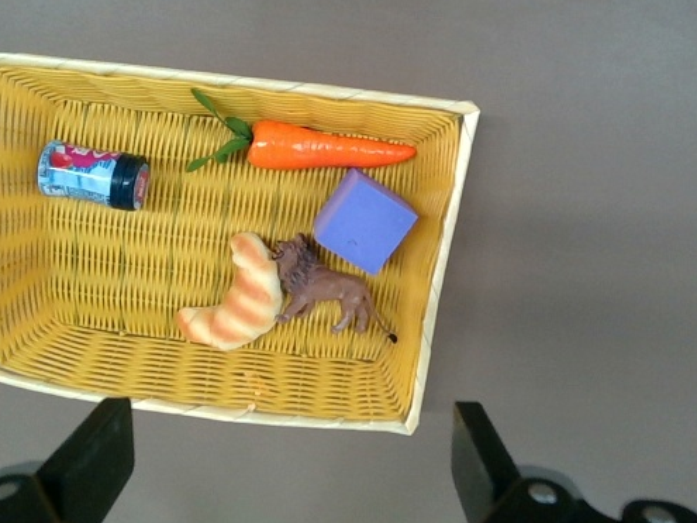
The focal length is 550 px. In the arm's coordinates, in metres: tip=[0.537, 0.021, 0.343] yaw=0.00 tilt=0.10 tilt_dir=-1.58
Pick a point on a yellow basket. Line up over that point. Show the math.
Yellow basket: at (220, 86)
Spot straight below the gripper: (318, 200)
Error right in the image ≈ -0.074 m
Error up in the image ≈ 0.101 m
Image right, in the arm's axes = (cos(yaw), sin(yaw)) = (cos(0.00), sin(0.00)) = (1.000, 0.000)
Image up, in the arm's axes = (-sin(yaw), cos(yaw)) = (0.000, 1.000)
Move = error right · image right + error up · image up = -0.074 · (1.000, 0.000) + 0.101 · (0.000, 1.000) = (-0.074, 0.101) m
New position = tip + move = (0.537, 0.021) + (-0.074, 0.101) = (0.463, 0.122) m
Length of the move = √((-0.074)² + 0.101²) = 0.125 m
Lined up before the move (within 0.02 m)? 0.125 ≥ 0.02, so no
